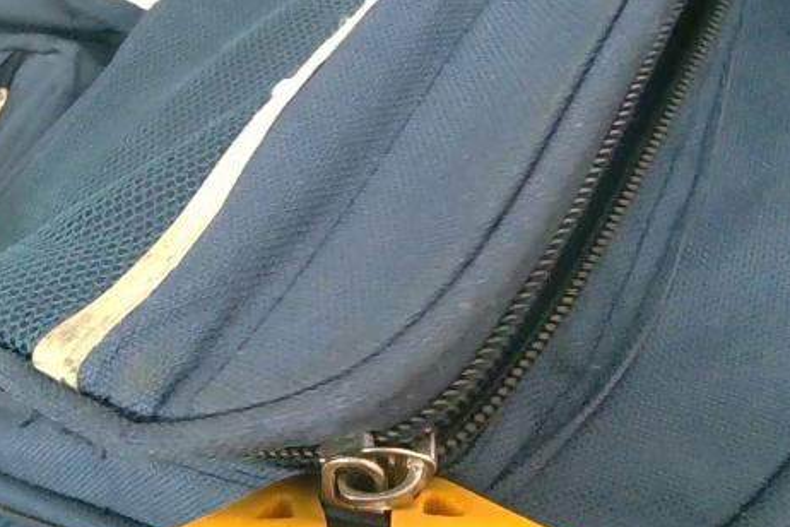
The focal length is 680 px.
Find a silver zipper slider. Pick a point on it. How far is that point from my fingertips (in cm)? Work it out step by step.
Where the fingertips would meet: at (366, 509), depth ≈ 9.4 cm
Silver zipper slider: at (363, 485), depth ≈ 8.9 cm
Ahead = object depth - fingertip depth = 8.9 - 9.4 = -0.5 cm
Right of the fingertips ≈ -0.1 cm
Down from the fingertips ≈ -0.5 cm
Distance = √(ahead² + right² + down²) = √((-0.5)² + (-0.1)² + (-0.5)²) = 0.7 cm
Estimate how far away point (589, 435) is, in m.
0.113
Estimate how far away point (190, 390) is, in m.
0.079
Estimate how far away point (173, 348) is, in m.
0.081
